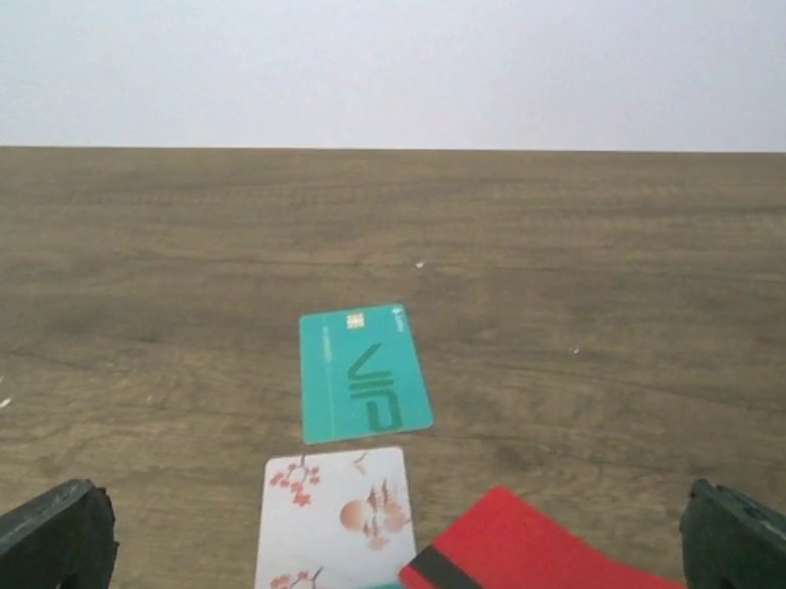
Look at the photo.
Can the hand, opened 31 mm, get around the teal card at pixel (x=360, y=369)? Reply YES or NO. NO
